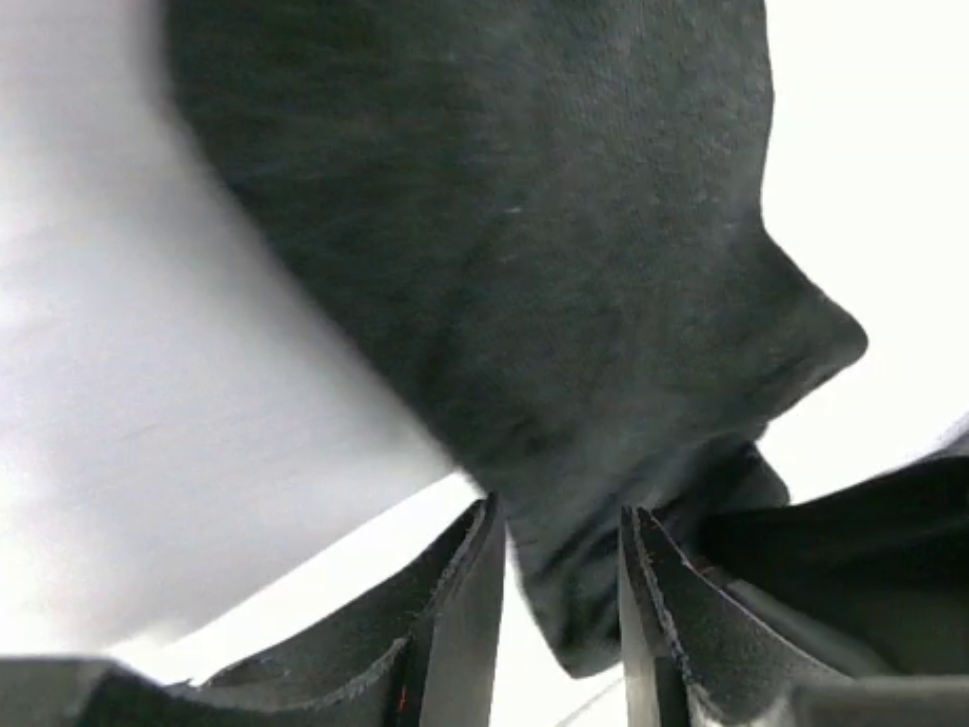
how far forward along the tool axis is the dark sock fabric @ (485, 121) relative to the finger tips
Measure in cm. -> 3.1 centimetres
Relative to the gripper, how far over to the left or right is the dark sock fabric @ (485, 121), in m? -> left by 0.011 metres
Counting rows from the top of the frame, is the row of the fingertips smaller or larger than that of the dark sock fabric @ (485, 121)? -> larger
